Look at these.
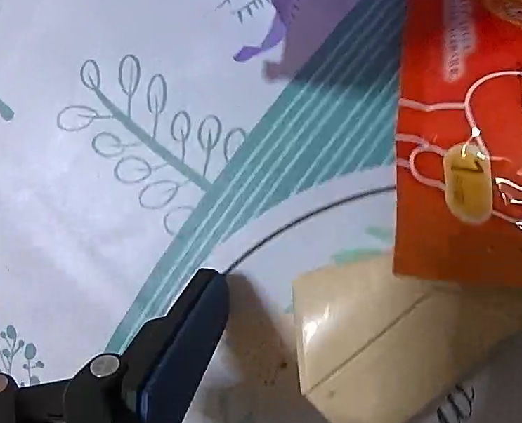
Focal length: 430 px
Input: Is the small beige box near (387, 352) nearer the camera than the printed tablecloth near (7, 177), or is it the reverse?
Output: The small beige box.
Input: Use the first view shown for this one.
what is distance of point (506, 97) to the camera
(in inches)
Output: ~3.2 in.
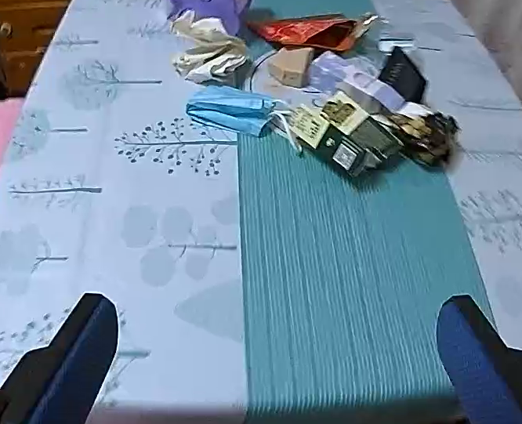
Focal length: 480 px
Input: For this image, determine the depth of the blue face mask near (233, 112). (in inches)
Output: ~20.9 in.
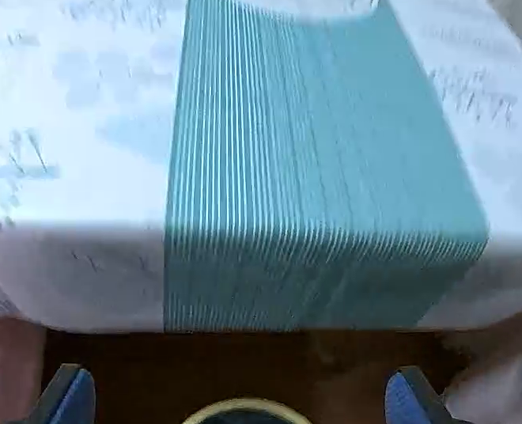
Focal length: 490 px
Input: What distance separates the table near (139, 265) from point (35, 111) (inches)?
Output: ~6.0 in.
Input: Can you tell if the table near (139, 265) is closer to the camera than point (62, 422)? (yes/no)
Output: No.
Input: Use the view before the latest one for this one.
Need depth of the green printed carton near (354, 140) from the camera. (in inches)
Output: ~20.3 in.
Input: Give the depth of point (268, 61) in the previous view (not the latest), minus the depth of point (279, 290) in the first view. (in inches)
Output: 18.7 in.
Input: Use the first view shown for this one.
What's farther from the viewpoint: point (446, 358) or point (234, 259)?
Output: Point (234, 259).
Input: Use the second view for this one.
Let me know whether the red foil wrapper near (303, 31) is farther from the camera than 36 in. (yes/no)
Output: No.
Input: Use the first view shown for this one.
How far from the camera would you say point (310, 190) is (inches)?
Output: ~4.9 in.
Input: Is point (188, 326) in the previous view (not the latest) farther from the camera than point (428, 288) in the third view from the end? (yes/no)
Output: Yes.
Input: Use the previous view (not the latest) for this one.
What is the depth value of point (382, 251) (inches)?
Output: ~18.3 in.
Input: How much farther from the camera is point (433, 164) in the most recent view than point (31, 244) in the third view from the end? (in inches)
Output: 9.4 in.
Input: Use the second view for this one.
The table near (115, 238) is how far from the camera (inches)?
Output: ~17.3 in.
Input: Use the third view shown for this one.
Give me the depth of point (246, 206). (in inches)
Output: ~12.8 in.
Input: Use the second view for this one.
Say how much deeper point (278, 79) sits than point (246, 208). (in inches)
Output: ~4.9 in.
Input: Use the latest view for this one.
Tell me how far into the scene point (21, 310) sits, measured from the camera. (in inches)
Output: ~14.9 in.
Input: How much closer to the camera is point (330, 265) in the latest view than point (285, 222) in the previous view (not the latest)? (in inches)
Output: 4.5 in.
